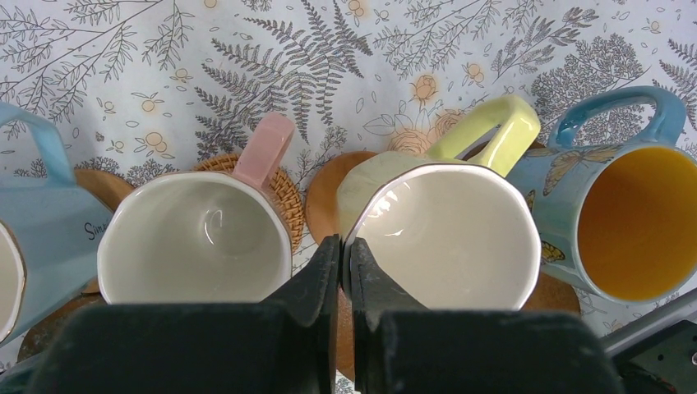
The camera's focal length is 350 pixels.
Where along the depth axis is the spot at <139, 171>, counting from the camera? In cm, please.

Roughly 26.0 cm

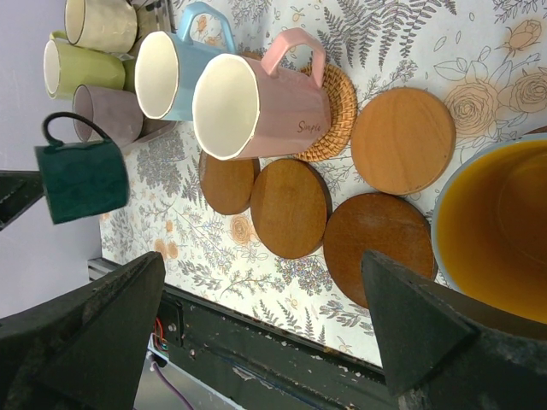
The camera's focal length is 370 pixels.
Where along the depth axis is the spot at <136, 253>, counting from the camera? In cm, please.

Roughly 68.9 cm

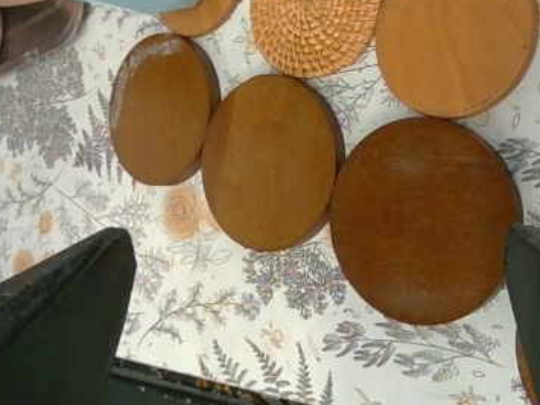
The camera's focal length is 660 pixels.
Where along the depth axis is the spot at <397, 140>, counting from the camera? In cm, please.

Roughly 35.0 cm

